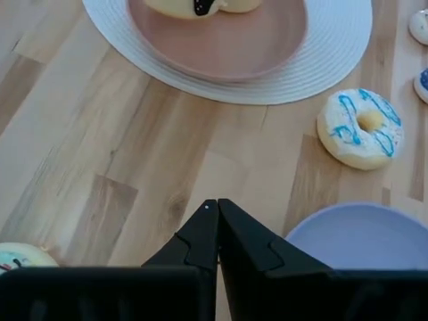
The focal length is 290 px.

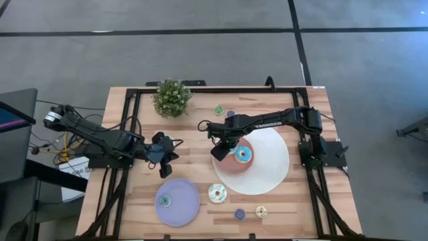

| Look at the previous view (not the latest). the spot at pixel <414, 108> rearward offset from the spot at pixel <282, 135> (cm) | 4.9 |
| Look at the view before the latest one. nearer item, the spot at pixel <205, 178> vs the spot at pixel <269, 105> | spot at pixel <205, 178> |
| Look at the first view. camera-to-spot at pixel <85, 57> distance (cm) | 28.1 |
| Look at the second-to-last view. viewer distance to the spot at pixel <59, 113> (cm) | 25.5 |
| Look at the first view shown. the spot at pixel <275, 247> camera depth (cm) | 6.9 |
